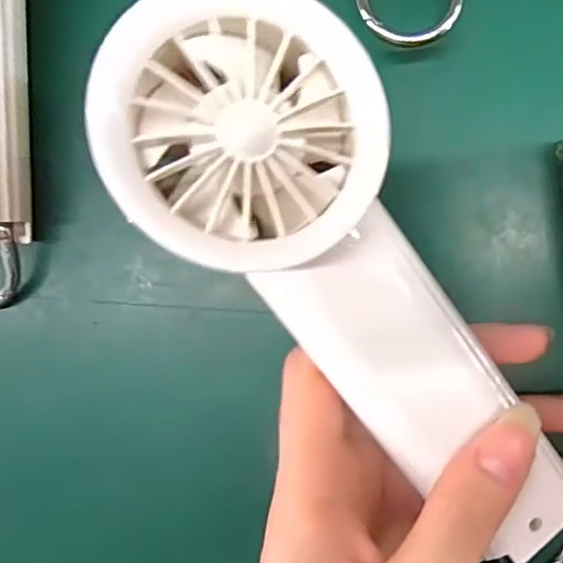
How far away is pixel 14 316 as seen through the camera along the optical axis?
322 millimetres

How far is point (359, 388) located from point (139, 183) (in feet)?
0.248

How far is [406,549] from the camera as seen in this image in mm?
146

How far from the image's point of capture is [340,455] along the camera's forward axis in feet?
0.539

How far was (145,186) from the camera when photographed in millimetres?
139

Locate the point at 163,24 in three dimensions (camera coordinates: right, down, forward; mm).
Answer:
(-23, -53, 137)

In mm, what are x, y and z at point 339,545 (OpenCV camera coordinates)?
(15, 69, 150)

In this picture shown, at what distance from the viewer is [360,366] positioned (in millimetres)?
160

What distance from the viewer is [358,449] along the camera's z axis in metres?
0.175

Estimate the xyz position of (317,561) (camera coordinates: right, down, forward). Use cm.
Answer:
(0.9, 7.1, 14.7)

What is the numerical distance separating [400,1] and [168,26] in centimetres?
11.7

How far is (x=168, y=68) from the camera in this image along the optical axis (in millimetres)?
140

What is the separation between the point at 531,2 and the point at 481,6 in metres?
0.018

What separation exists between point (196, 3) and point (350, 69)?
0.114ft

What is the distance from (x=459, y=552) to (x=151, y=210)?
0.109m

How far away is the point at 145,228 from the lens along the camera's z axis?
136 millimetres

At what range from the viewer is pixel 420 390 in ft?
0.528
